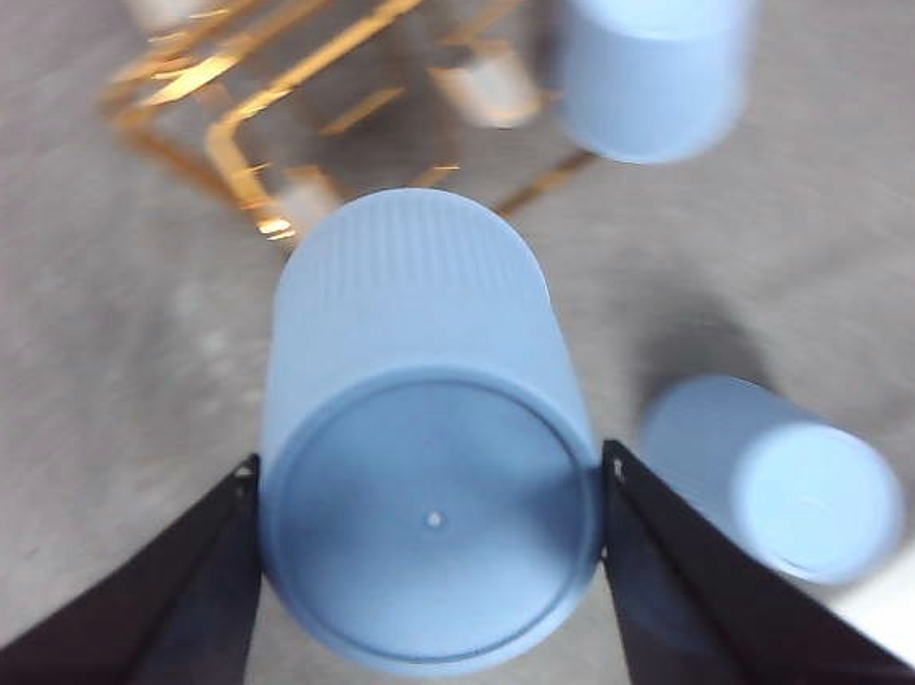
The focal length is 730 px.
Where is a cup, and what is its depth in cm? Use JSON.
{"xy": [433, 520], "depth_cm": 12.0}
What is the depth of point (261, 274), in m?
0.402
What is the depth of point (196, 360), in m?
0.401
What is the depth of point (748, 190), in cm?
38.7
